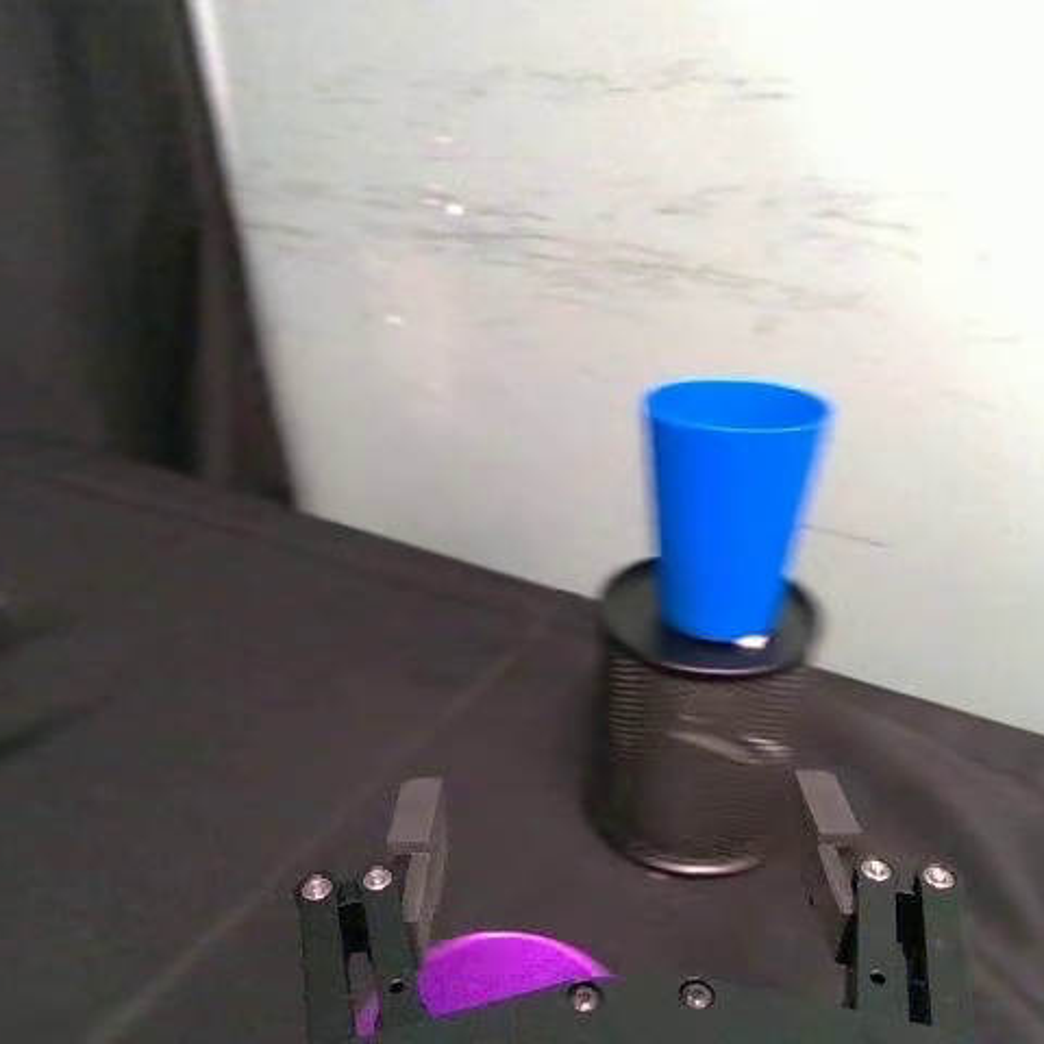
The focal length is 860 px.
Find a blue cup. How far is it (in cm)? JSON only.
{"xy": [738, 444], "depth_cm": 26.3}
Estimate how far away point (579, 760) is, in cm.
38.7
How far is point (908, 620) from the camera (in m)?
0.700
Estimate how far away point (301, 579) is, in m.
0.537
